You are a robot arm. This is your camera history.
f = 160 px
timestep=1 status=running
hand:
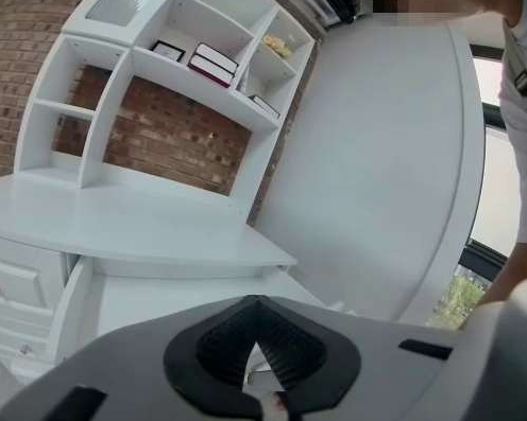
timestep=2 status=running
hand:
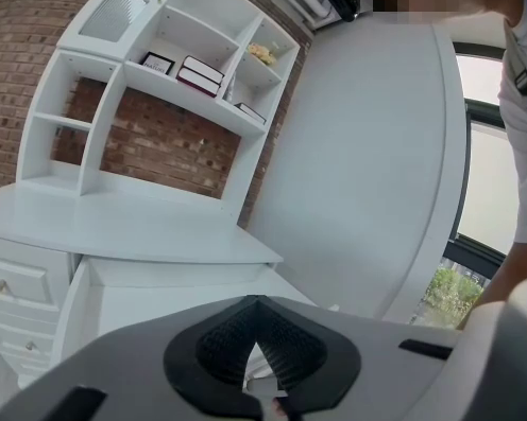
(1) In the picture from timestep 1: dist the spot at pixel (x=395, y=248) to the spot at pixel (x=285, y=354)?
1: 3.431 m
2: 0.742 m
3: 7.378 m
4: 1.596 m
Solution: 2
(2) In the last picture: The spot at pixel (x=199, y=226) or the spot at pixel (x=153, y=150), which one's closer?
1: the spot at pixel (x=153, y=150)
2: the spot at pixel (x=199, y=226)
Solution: 2
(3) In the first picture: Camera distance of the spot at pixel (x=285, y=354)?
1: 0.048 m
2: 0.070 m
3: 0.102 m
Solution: 2
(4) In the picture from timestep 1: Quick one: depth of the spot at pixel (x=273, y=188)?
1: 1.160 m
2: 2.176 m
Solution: 1
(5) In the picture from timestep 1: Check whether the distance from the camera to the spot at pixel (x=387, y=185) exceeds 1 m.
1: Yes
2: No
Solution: 2
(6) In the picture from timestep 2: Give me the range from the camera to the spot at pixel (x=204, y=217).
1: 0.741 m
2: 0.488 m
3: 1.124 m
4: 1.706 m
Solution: 1
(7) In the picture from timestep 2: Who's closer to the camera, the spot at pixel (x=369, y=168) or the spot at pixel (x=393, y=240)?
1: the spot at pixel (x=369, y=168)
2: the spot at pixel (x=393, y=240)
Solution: 2
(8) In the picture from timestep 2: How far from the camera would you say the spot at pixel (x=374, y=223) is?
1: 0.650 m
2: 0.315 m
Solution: 1
